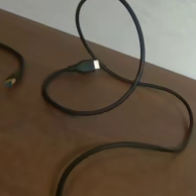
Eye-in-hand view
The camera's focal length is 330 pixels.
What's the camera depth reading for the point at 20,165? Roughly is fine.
Approximately 13 inches
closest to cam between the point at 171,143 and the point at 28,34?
The point at 171,143
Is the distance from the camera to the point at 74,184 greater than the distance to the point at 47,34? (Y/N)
N
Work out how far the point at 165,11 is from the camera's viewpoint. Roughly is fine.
Approximately 23 inches
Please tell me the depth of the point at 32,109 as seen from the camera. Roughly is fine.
Approximately 16 inches
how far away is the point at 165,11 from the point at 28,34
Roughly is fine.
Approximately 10 inches
